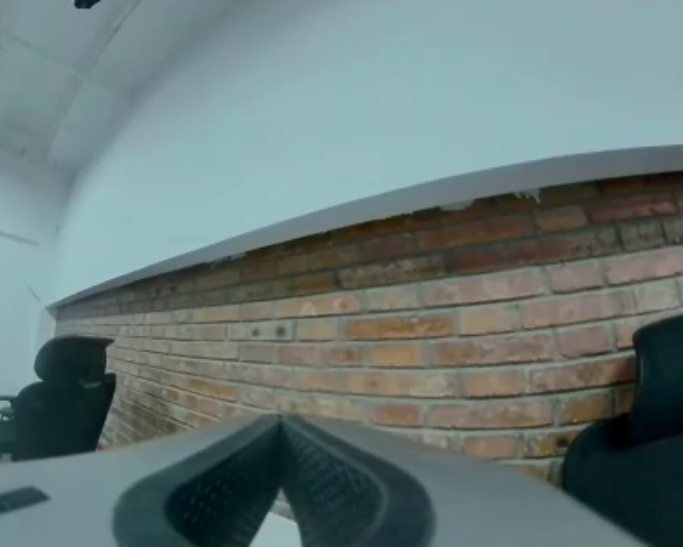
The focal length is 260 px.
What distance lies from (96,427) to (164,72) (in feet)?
7.19

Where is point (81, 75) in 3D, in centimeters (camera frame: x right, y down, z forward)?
(-201.4, -173.2, 119.5)

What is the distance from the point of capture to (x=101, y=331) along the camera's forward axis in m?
1.12

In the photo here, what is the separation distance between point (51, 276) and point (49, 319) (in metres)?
0.50

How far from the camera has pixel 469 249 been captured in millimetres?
532

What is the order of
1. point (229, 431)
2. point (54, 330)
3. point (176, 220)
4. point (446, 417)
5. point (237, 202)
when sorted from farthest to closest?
point (54, 330)
point (176, 220)
point (237, 202)
point (446, 417)
point (229, 431)

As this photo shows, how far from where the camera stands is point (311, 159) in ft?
1.84

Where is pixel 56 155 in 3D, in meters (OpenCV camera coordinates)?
(-3.211, -1.484, 1.799)

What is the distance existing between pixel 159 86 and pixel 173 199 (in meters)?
1.25

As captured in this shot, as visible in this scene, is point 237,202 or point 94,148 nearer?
point 237,202

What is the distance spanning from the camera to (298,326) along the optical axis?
0.64 metres

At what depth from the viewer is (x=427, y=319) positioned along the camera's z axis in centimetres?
53.2

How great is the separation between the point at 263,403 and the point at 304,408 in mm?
121

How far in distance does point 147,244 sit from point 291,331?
25.81 inches

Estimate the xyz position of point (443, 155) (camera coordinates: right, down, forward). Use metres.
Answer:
(0.184, -0.203, 0.447)

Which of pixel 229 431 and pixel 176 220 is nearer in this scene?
pixel 229 431

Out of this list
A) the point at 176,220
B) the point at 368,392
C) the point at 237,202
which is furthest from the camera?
the point at 176,220

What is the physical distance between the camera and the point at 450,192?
0.48 m

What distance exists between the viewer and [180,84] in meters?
1.07

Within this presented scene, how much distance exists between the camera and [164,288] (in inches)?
35.92

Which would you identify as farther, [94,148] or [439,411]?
[94,148]

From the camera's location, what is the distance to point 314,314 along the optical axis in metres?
0.63

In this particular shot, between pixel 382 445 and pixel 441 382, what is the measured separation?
46.9 cm
